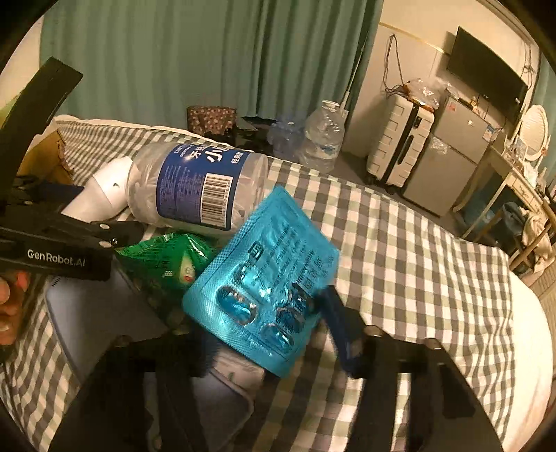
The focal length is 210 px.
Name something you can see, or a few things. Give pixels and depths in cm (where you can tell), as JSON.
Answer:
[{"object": "blue blister pack", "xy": [267, 264], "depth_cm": 9.5}, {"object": "pale blue container", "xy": [87, 312]}, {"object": "jar", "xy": [198, 184], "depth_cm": 10.0}, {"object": "green packet", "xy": [166, 260], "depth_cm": 9.2}]

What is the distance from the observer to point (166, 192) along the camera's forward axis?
0.10 metres

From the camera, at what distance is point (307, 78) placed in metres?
1.34

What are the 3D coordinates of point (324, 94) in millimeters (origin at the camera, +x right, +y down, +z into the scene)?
(356, -1070, 1377)

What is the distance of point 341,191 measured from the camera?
0.586ft

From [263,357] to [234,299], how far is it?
0.098 feet

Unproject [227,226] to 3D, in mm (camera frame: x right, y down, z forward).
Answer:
(-25, -4, 104)

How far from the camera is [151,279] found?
0.294 feet

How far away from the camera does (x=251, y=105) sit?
160.7cm

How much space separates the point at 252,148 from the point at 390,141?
0.85 m

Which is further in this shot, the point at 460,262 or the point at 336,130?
the point at 336,130

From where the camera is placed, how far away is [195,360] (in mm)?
63

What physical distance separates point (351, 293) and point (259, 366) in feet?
0.24

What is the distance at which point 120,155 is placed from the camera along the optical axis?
0.19 metres

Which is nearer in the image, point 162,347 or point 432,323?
point 162,347

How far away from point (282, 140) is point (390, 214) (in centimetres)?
121.8

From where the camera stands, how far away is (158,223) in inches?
4.57

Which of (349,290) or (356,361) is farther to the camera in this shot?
(349,290)
